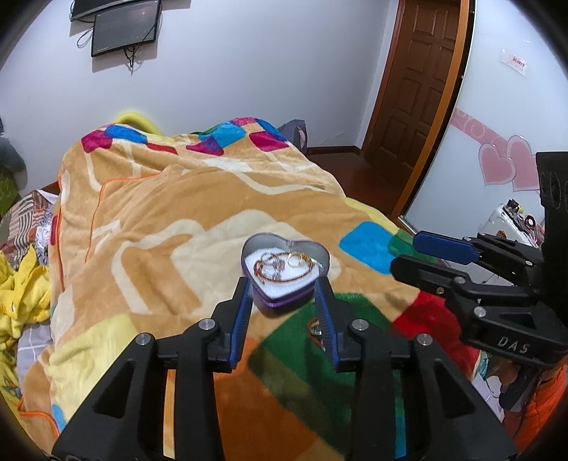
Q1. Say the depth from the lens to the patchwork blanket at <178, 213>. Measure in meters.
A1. ~0.286m

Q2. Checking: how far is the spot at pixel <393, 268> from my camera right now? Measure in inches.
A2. ~5.0in

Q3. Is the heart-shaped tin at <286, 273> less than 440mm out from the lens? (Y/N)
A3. Y

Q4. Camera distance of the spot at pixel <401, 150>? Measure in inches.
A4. ~65.5in

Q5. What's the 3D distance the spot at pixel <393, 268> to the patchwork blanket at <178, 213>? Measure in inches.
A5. ~10.9in

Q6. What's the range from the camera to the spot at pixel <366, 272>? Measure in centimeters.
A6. ~26.4cm

